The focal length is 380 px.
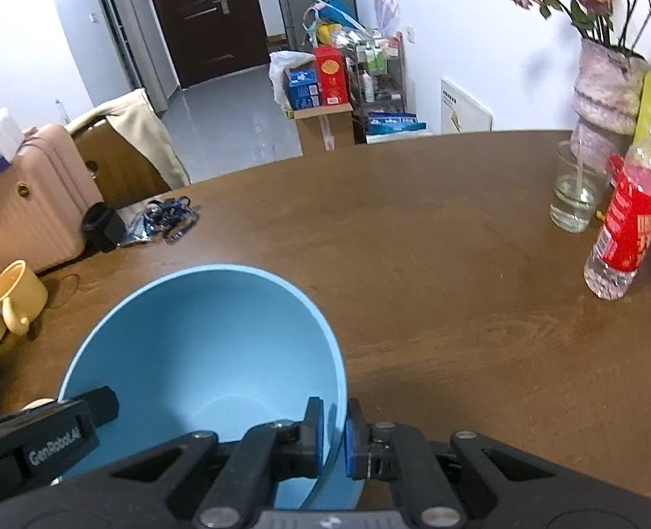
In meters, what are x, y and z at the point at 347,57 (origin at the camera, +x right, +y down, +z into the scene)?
(0.113, -1.126, 1.802)

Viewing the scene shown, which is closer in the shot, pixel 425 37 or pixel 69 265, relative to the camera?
pixel 69 265

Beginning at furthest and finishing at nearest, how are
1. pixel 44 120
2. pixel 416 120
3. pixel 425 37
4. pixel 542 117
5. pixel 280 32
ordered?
pixel 280 32 → pixel 44 120 → pixel 416 120 → pixel 425 37 → pixel 542 117

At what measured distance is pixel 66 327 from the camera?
1.555 feet

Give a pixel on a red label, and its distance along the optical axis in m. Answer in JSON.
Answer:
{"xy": [634, 217], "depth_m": 0.280}

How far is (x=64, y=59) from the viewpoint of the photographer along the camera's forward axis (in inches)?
73.84

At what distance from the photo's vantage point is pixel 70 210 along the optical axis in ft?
1.757

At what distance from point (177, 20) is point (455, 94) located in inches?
160.71

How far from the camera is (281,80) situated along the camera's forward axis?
6.701 ft

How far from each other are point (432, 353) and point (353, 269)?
0.147 meters

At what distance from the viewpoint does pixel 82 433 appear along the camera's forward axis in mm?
129

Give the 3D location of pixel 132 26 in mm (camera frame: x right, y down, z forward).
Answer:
(-2043, -2662, 3048)

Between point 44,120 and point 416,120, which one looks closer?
point 416,120

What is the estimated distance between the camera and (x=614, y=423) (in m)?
0.260

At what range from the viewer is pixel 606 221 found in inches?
12.75

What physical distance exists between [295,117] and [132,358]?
73.73 inches

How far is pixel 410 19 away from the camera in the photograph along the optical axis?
152.1 cm

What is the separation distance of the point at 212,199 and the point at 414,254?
36.7cm
